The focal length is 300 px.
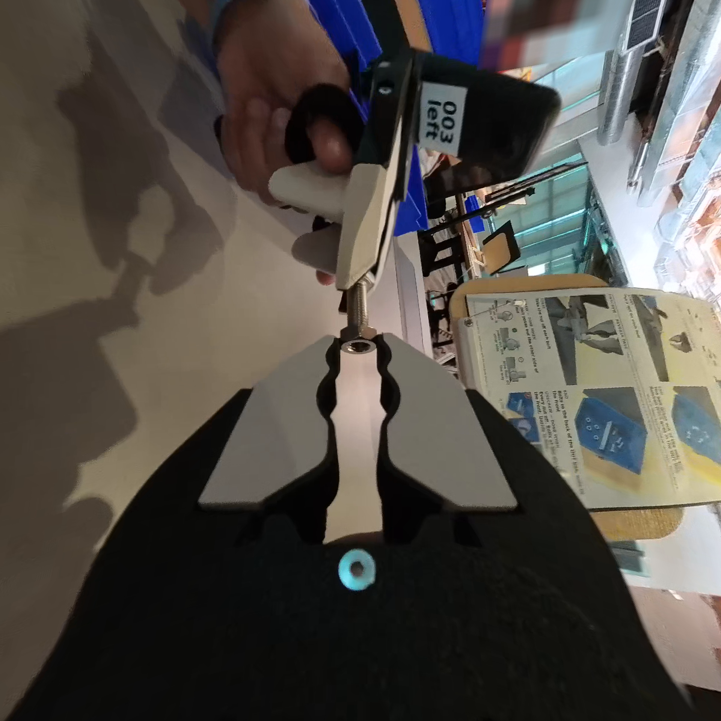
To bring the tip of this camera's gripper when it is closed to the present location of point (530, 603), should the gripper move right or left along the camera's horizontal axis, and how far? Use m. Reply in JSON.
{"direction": "right", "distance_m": 0.026}

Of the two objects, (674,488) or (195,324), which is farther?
(674,488)

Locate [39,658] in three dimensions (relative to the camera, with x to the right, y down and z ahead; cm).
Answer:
(-12.9, 11.9, 12.1)

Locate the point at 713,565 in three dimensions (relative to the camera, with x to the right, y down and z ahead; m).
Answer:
(4.903, 2.844, 4.199)

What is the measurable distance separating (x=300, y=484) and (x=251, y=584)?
21 mm

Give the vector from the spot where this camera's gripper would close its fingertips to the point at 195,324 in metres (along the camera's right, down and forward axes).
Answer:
(-0.113, -0.015, 0.065)

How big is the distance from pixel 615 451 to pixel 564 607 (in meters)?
0.426

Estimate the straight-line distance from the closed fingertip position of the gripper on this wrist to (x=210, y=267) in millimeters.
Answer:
154

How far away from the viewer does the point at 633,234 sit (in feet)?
14.434

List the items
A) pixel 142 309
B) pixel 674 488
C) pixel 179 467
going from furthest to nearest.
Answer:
pixel 674 488 > pixel 142 309 > pixel 179 467

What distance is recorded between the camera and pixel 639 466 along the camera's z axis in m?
0.357

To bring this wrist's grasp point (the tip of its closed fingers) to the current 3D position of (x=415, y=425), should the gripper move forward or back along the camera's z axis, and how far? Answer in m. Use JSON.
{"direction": "back", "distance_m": 0.062}

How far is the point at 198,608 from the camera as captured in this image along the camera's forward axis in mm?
45

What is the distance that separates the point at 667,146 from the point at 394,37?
4908 millimetres

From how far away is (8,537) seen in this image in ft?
0.396

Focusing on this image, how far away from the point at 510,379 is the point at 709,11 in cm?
439.8

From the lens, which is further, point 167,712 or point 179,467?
point 179,467

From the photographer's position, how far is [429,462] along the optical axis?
7.2 centimetres

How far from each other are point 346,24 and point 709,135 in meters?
4.546

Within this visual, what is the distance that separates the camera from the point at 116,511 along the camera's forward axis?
0.497 feet

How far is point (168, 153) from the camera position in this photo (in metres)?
0.217

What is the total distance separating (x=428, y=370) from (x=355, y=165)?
0.098 meters

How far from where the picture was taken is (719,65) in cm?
271.8

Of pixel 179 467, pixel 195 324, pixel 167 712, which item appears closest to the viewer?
pixel 167 712

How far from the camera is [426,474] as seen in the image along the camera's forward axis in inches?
2.71

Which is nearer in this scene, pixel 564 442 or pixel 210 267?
pixel 210 267

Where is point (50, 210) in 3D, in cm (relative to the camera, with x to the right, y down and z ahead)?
(-15.6, -7.6, 15.2)
